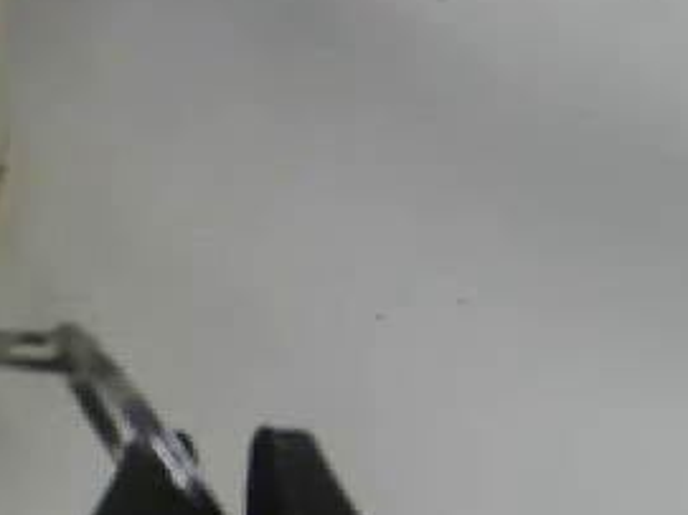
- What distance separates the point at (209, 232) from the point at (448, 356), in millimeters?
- Straight line: 55 mm.
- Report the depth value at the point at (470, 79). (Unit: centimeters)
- Roughly 28.4 cm from the viewpoint.
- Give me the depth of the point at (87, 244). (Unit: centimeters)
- I'd say 25.9 cm.
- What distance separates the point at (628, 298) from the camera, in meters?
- About 0.266 m.
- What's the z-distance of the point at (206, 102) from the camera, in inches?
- Looks like 10.8 in.
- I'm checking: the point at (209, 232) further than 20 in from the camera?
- no
